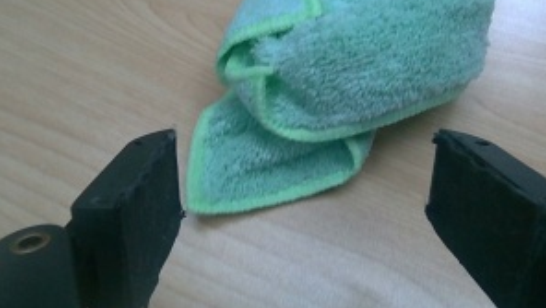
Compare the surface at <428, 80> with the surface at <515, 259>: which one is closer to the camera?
surface at <515, 259>
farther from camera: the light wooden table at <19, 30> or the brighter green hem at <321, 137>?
light wooden table
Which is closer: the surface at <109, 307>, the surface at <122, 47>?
surface at <109, 307>
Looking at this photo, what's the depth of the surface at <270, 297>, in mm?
151
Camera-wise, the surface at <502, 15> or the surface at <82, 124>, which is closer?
surface at <82, 124>
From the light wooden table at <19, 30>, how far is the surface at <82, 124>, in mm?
98
